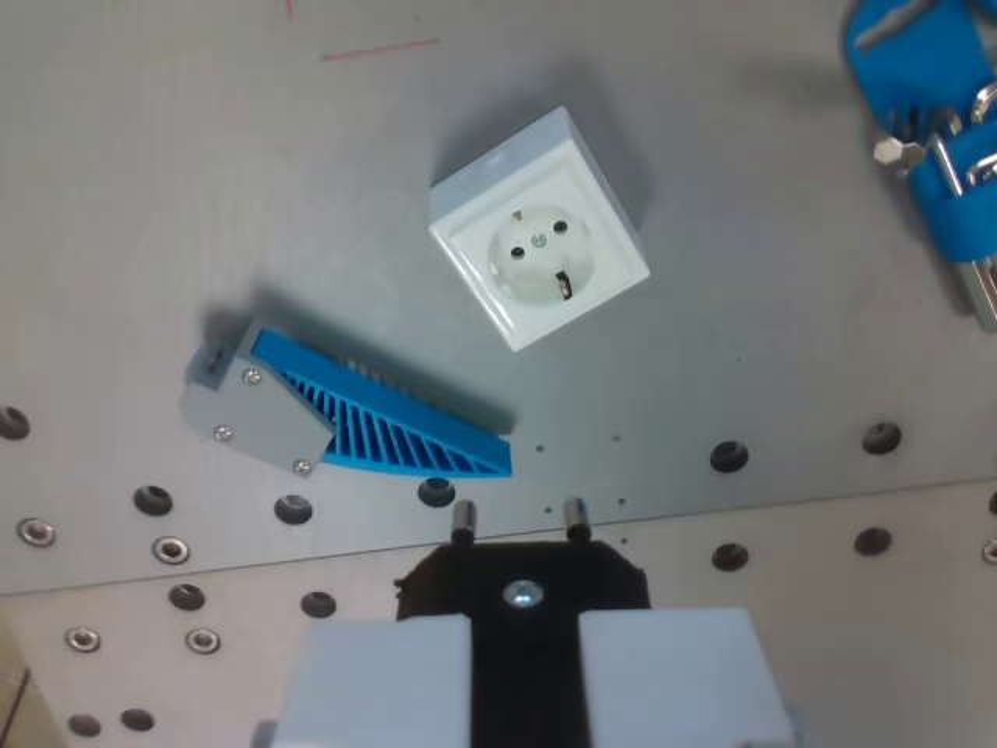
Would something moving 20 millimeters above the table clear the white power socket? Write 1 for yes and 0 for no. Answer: 0
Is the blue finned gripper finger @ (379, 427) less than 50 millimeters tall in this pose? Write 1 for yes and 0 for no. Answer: 1
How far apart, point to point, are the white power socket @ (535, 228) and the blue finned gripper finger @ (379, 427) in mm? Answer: 108
